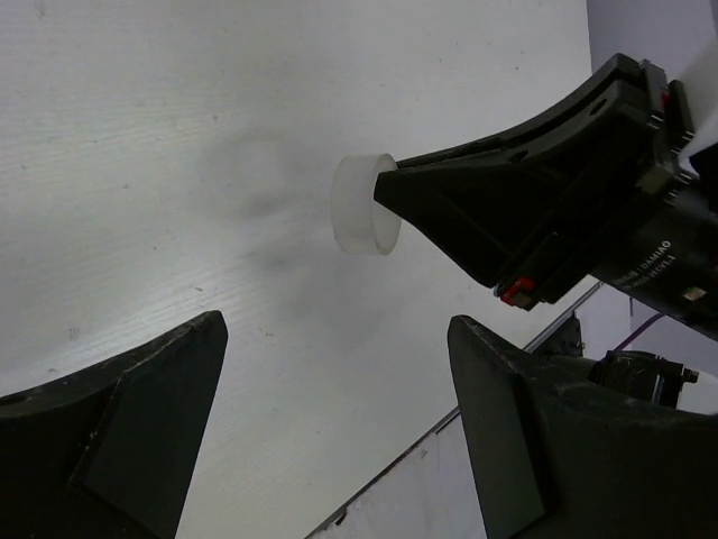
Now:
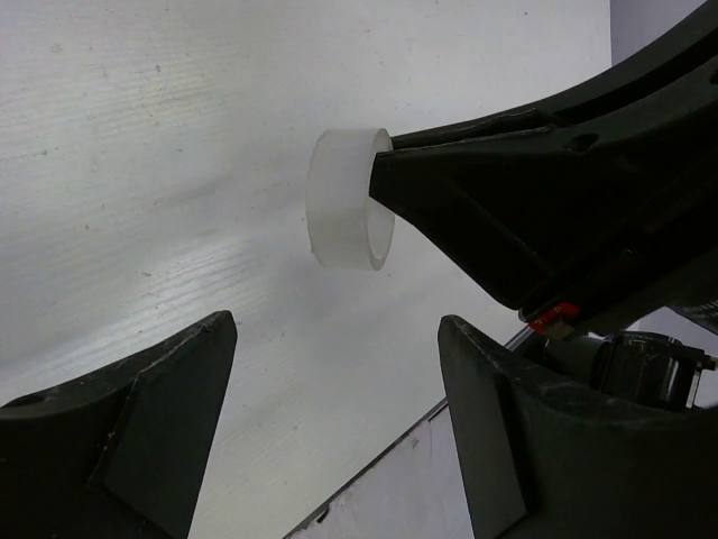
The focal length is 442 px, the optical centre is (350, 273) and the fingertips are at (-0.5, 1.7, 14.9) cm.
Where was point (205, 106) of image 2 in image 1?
[251, 147]
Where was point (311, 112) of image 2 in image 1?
[337, 149]
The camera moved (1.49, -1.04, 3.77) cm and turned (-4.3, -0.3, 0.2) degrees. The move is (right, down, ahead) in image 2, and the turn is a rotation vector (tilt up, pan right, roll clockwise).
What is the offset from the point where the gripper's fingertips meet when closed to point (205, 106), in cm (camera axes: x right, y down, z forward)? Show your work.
Match in image 1: (251, 147)
Lens distortion: small
Without the rotation = (251, 147) rotated by (4.3, 0.3, -0.2) degrees = (251, 111)
Parallax in x = 251 - 205 = 46 px
Pixels from centre = 251 - 350 = -99 px
Depth = (focal length * move right - pixels from centre * move ahead) / parallax = (442 * 1.49 - (-99) * 3.77) / 46 = (658.58 - (-373.23)) / 46 = 1031.81 / 46 = 22.4 cm
Right of the camera = (x - centre x) * depth / focal length = (205 - 350) * 22.4 / 442 = -7.3 cm
Down from the camera = (y - centre y) * depth / focal length = (106 - 273) * 22.4 / 442 = -8.5 cm
From the fingertips = (right, down, depth) - fingertips = (-7.3, -8.5, 22.4) - (-0.5, 1.7, 14.9) = (-6.8, -10.2, 7.5) cm
Between the fingers? no
